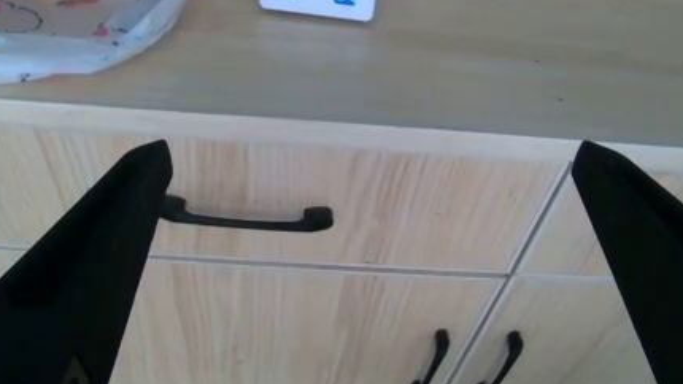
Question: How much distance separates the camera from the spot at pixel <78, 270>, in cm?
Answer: Roughly 8.7 cm.

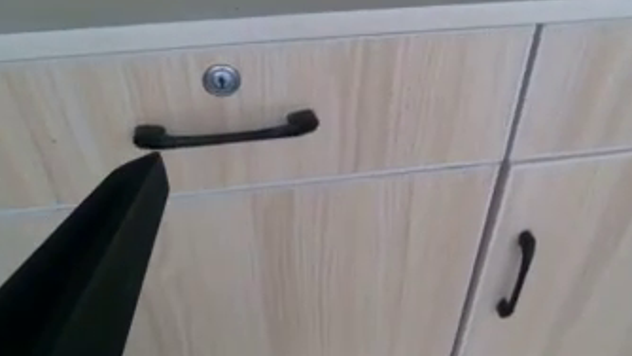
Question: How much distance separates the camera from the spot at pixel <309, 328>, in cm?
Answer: Roughly 71.1 cm.

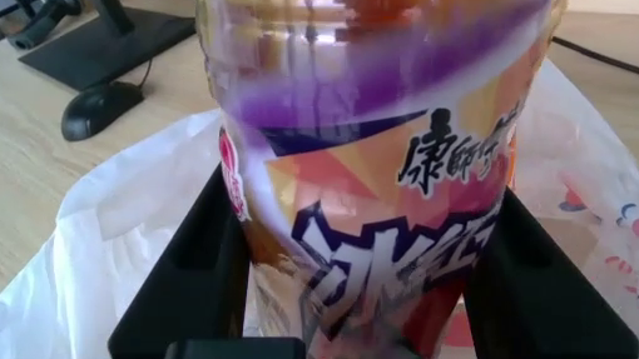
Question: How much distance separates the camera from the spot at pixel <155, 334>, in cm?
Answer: Roughly 6.9 cm.

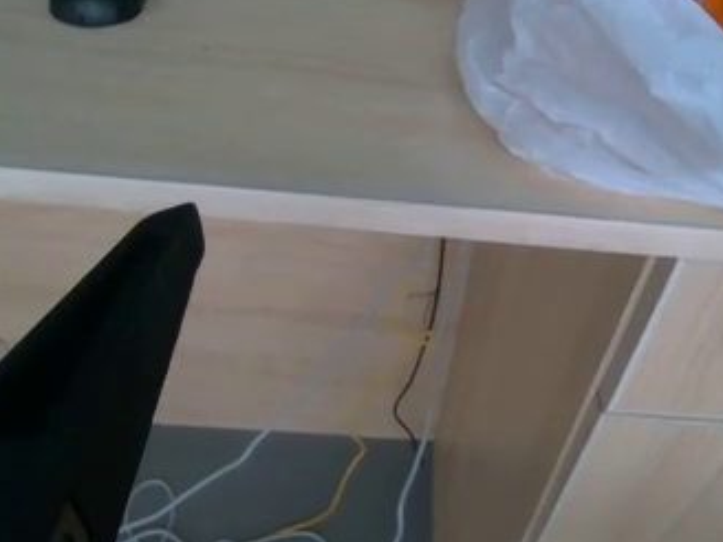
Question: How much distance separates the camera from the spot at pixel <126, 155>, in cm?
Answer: Roughly 33.9 cm.

